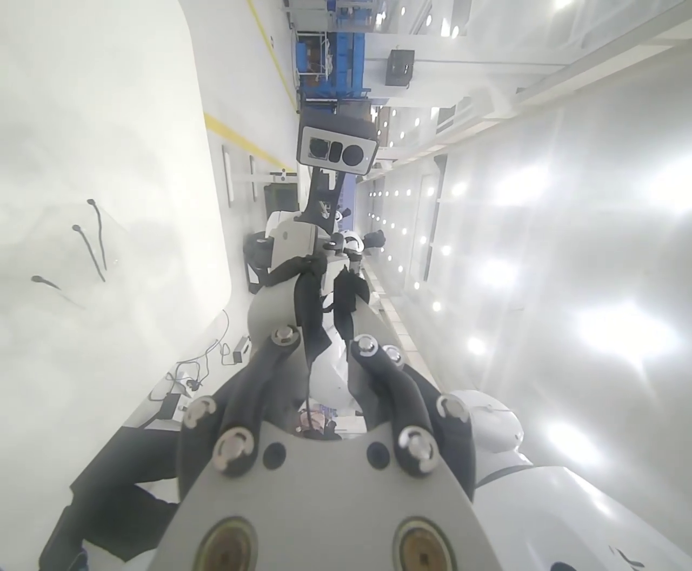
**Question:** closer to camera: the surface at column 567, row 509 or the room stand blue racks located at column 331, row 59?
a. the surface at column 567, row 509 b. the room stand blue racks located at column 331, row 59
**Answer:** a

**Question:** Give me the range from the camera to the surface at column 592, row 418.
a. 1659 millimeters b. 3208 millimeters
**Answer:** b

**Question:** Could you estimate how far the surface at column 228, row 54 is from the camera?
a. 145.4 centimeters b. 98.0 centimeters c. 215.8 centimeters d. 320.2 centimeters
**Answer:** c

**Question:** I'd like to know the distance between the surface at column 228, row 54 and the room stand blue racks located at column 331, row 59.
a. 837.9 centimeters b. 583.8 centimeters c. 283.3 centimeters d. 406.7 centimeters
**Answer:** d

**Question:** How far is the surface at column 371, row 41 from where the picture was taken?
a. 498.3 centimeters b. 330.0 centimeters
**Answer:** a

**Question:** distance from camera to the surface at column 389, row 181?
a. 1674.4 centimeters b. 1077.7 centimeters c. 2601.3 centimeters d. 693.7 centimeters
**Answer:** d

